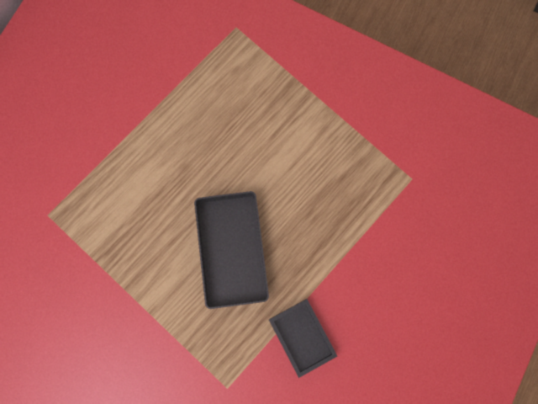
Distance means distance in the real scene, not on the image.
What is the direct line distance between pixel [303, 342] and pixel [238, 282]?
Roughly 13 cm.

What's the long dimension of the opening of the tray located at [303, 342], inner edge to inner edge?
Roughly 8 cm.

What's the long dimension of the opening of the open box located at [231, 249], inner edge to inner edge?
Roughly 16 cm.

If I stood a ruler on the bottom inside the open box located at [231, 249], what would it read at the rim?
Roughly 3 cm.

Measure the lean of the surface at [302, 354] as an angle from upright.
Roughly 90 deg.

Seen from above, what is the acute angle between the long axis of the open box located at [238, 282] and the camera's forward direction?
Roughly 12 deg.

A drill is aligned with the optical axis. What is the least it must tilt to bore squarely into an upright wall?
Roughly 80 deg.

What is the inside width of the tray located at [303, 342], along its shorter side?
Roughly 5 cm.

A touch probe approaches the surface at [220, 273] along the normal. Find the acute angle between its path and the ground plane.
Roughly 90 deg.

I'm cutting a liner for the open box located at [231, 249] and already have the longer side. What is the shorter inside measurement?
Roughly 9 cm.

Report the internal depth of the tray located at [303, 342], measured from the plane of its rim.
Roughly 1 cm.

